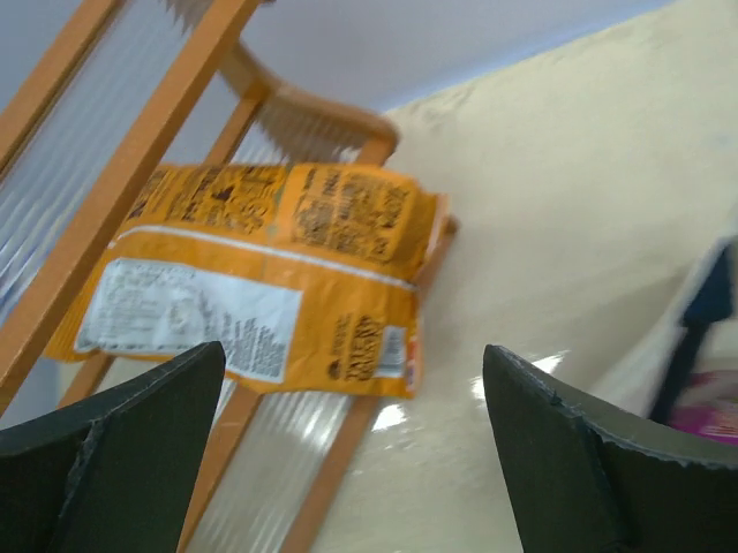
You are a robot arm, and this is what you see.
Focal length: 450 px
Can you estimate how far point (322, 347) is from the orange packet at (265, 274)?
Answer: About 6.3 cm apart.
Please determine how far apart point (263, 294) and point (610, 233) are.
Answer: About 33.7 cm, straight-line.
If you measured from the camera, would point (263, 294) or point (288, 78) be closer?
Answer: It's point (263, 294).
